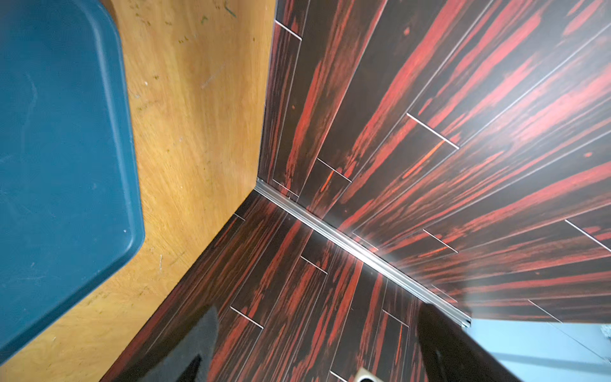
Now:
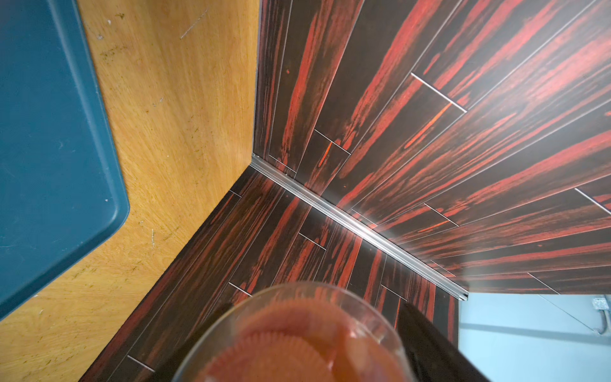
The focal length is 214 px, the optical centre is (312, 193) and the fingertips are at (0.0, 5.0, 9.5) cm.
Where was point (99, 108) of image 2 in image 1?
[130, 153]
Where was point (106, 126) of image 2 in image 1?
[134, 167]
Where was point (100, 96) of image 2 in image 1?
[132, 143]
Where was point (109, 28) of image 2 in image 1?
[145, 88]
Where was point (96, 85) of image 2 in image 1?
[130, 135]
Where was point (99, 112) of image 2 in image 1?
[130, 157]
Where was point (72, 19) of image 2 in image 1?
[119, 87]
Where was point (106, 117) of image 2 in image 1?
[135, 160]
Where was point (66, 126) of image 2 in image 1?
[101, 170]
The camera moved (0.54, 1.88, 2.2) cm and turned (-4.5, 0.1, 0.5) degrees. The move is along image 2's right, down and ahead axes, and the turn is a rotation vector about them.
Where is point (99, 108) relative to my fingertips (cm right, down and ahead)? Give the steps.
Match in image 1: (130, 153)
Lens distortion: small, but non-square pixels can throw off triangulation
Depth ≈ 19.8 cm
Right of the camera ≈ -19.8 cm
Down from the camera ≈ -7.4 cm
Offset = (right, down, depth) - fingertips = (-19.8, -7.4, 19.8) - (0.0, 5.0, 9.5) = (-19.8, -12.4, 10.3) cm
Would closing now pinch that exact spot? no
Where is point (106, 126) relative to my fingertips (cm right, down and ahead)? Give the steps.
Match in image 1: (134, 167)
Lens distortion: small
Corrected for the turn = (134, 167) rotated by (4.5, -0.1, -0.5) degrees = (131, 151)
Disparity in x = 131 - 106 = 25 px
Pixels from centre = 131 - 312 = -181 px
Depth = (focal length · move right - pixels from centre · move ahead) / disparity = (214 · 0.54 - (-181) · 2.2) / 25 = (115.56 - (-398.2)) / 25 = 513.76 / 25 = 20.6 cm
Right of the camera ≈ -19.9 cm
Down from the camera ≈ -6.0 cm
Offset = (right, down, depth) - fingertips = (-19.9, -6.0, 20.6) - (0.0, 5.0, 9.5) = (-19.9, -11.0, 11.1) cm
Would closing now pinch that exact spot? no
